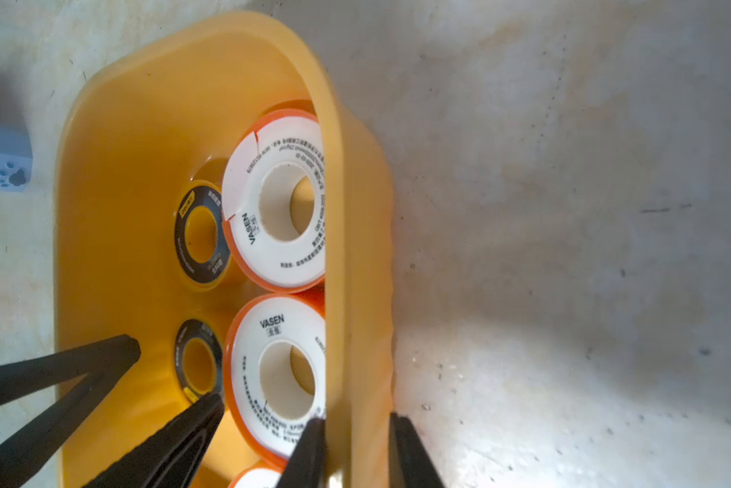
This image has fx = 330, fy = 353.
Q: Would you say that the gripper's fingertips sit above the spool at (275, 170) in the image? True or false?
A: False.
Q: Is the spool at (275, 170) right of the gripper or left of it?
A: Left.
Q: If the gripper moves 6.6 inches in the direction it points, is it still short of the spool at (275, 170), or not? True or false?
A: False.
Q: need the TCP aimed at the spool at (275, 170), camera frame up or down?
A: Up.
